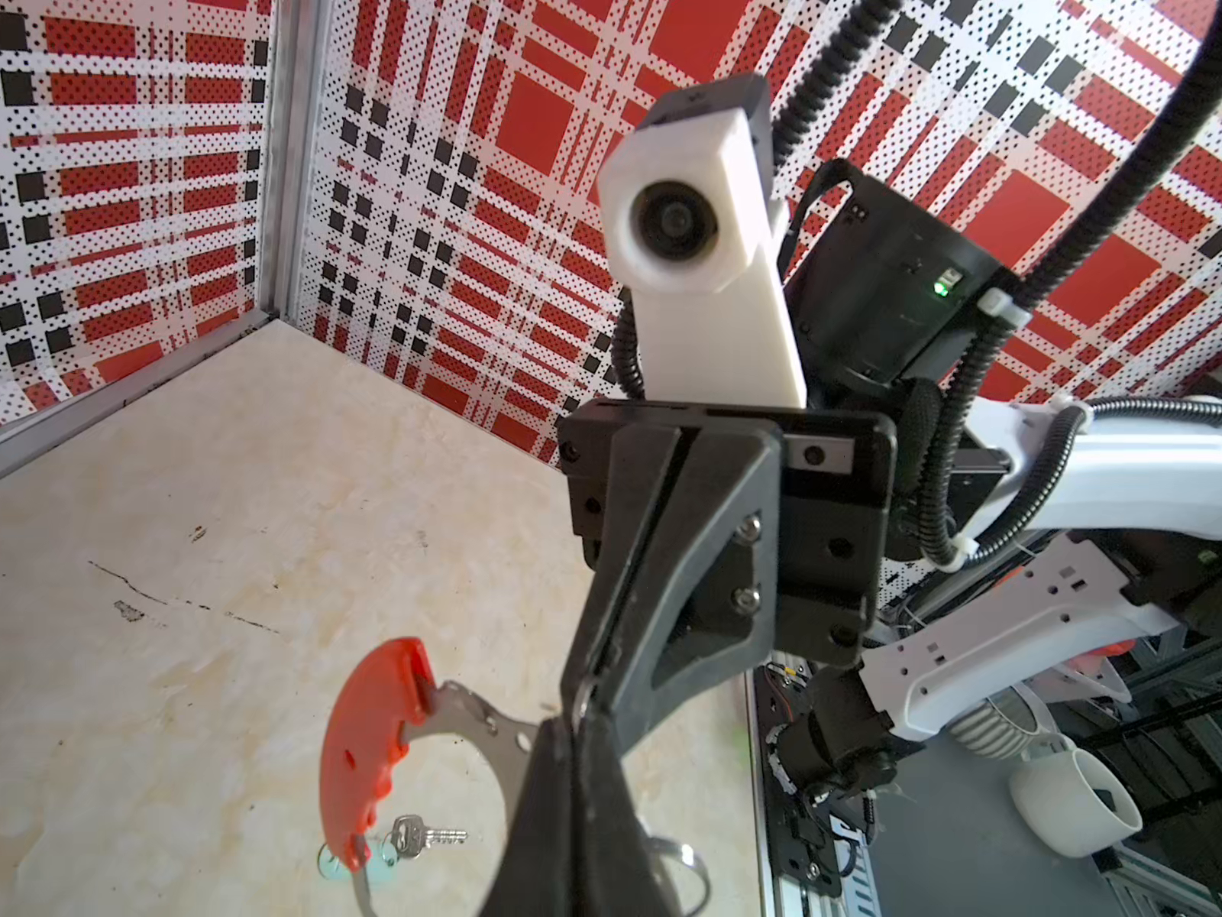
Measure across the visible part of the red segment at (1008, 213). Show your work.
Actual size ~ 6.4 cm
Edge pixels: (990, 198), (1038, 238)
Apparent size = sqrt((1038 - 990)**2 + (238 - 198)**2) = 62 px
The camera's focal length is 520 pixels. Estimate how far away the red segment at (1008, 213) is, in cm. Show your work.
Depth = focal length * actual size / apparent size = 520 * 6.4 / 62 = 53.7 cm
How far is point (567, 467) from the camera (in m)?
0.178
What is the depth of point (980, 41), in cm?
45.1
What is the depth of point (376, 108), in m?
0.576
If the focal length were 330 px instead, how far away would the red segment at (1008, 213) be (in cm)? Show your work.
Depth = focal length * actual size / apparent size = 330 * 6.4 / 62 = 34.1 cm
